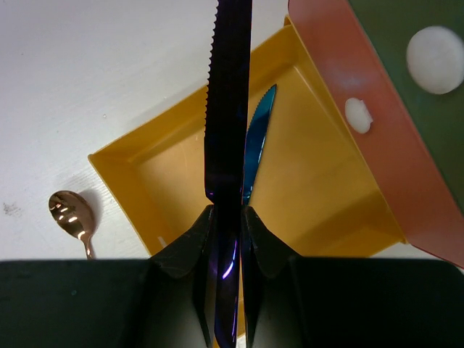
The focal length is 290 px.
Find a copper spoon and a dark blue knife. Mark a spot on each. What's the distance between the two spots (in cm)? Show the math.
Copper spoon: at (69, 209), depth ≈ 26.6 cm
Dark blue knife: at (259, 121), depth ≈ 27.4 cm
Offset in the image plane ≈ 19.7 cm
Depth offset = 27.4 - 26.6 = 0.8 cm
Total distance = √(offset in the image plane² + depth offset²) = √(19.7² + 0.8²) = 19.7 cm
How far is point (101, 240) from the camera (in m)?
0.288
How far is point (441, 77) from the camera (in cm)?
9.3
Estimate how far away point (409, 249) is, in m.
0.262
